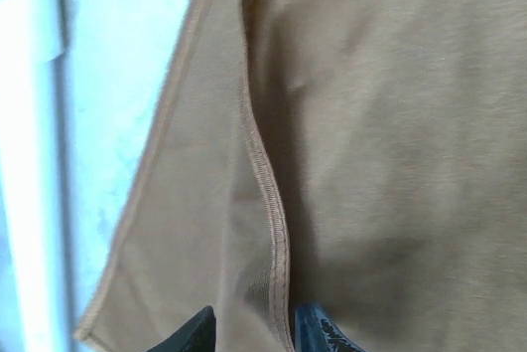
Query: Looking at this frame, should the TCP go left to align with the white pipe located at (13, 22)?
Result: yes
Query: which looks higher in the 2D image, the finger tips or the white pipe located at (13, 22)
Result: the white pipe located at (13, 22)
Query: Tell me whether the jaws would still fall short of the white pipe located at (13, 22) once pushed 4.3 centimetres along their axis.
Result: yes
